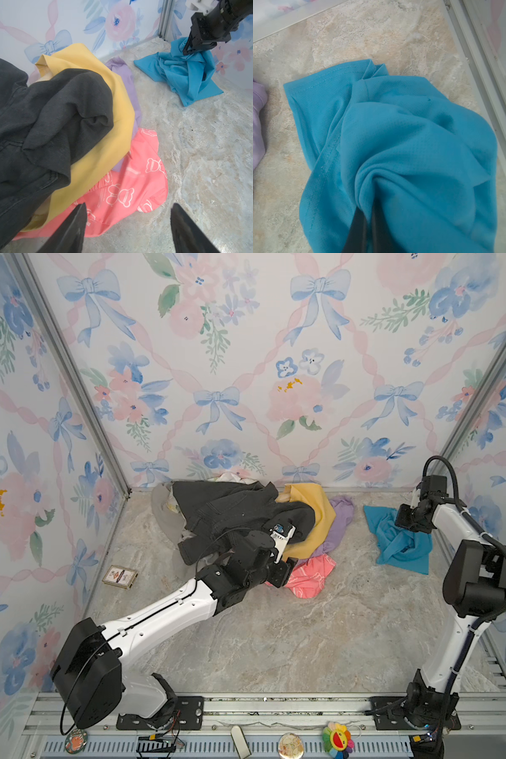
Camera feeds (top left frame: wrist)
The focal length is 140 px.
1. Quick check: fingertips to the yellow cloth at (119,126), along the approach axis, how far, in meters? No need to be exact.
The yellow cloth at (119,126) is 0.18 meters ahead.
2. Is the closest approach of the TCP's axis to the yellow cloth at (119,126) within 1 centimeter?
No.
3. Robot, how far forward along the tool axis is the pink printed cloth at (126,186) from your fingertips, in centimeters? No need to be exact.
Close to 14 centimeters.
